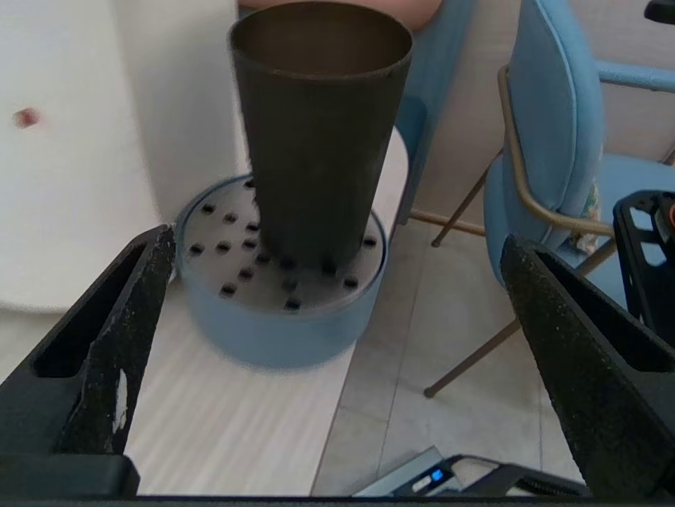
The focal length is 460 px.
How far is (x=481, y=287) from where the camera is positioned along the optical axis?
1364 mm

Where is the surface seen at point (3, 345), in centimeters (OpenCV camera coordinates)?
(-20.4, 5.6, 25.9)

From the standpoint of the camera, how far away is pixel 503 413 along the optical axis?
1.09 m

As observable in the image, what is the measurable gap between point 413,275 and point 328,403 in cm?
113.3

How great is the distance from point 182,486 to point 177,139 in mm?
174

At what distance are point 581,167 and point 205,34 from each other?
61.8cm

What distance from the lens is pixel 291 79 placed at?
0.565 ft

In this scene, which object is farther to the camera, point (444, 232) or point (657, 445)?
point (444, 232)

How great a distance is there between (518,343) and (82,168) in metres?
1.23

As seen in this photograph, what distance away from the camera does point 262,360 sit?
25.8 centimetres

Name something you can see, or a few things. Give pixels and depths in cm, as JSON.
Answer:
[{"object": "blue chair", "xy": [550, 140], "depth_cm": 72.8}, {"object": "round blue drip tray", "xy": [267, 332], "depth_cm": 23.9}, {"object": "dark tapered cup", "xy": [318, 134], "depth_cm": 18.9}]

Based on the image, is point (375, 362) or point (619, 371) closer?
point (619, 371)

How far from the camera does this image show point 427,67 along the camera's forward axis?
1.12 metres

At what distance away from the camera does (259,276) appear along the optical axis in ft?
0.81

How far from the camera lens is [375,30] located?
0.728 ft

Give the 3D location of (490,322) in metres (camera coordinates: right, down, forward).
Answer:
(0.413, 0.187, 1.278)

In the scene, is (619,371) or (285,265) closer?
(619,371)

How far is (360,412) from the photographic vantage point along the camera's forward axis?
3.457ft
